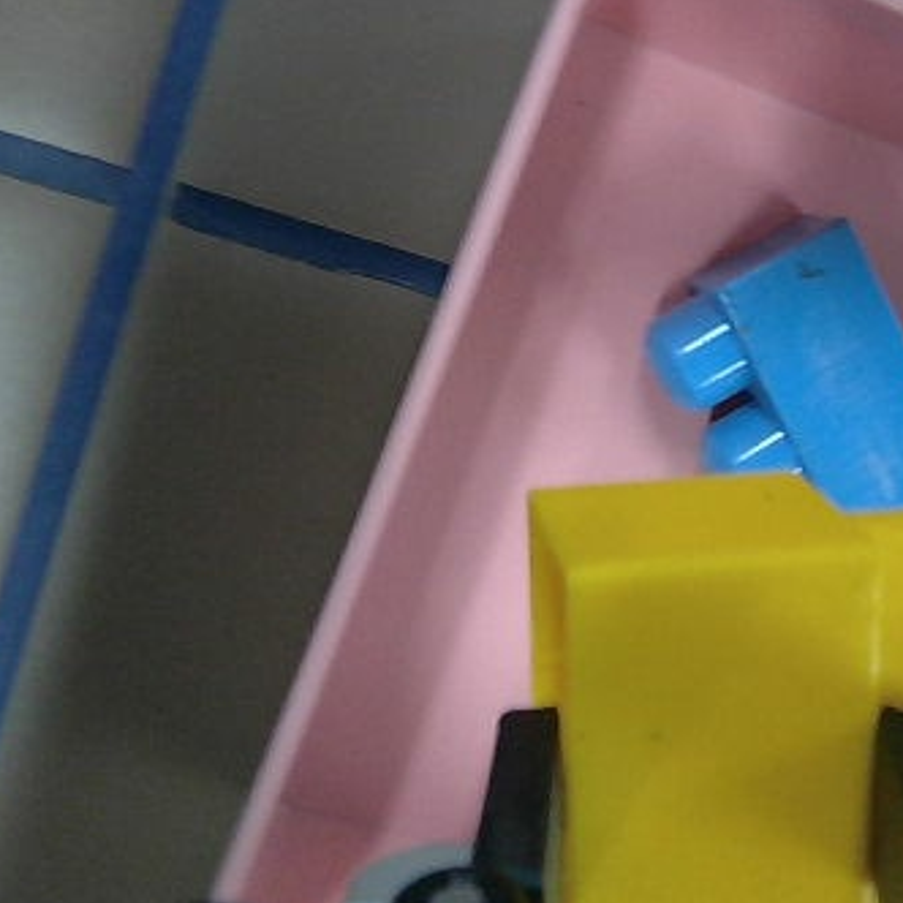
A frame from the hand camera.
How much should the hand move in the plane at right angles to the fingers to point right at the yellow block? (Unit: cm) 0.2 cm left, then 2.3 cm up
